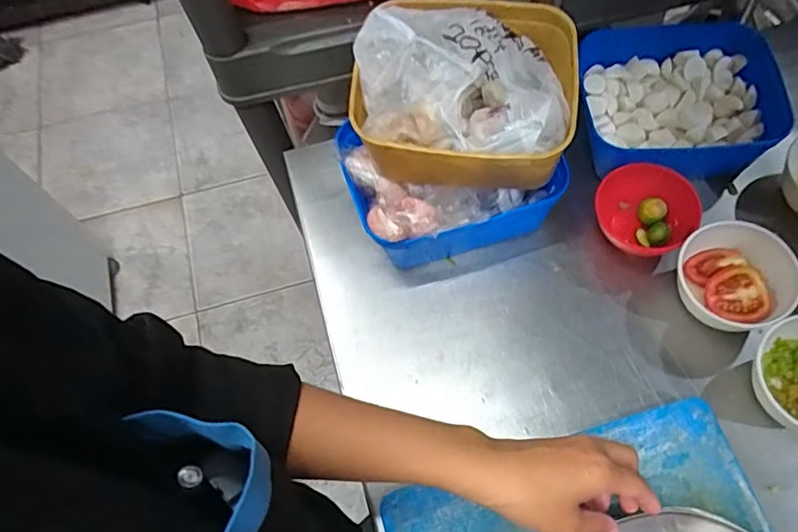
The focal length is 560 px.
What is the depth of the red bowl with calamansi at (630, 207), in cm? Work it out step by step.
Opposite edges: (594, 211), (702, 211)
Actual size ≈ 11.0 cm
Size in the image = 702 − 594 = 108 px
Depth = focal length × actual size / size in the image = 560 × 11.0 / 108 = 57.0 cm
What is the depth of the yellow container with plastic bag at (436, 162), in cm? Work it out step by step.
Opposite edges: (348, 94), (579, 94)
Actual size ≈ 21.3 cm
Size in the image = 579 − 348 = 231 px
Depth = focal length × actual size / size in the image = 560 × 21.3 / 231 = 51.6 cm
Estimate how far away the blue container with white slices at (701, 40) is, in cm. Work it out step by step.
Opposite edges: (582, 105), (791, 105)
Actual size ≈ 22.8 cm
Size in the image = 791 − 582 = 209 px
Depth = focal length × actual size / size in the image = 560 × 22.8 / 209 = 61.1 cm
